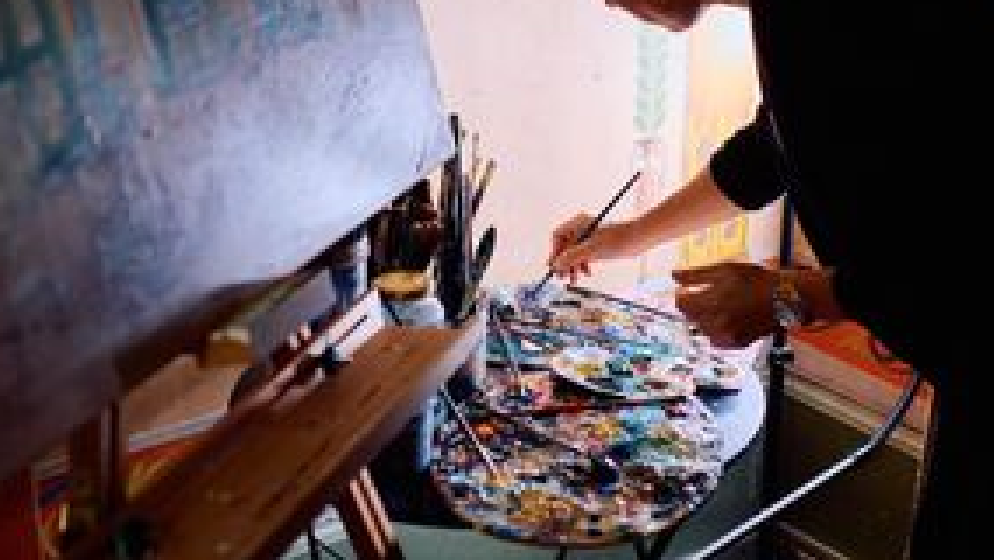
3D distance between the palette with paint at <579, 470> and the woman painting at <950, 288>: 0.53 metres
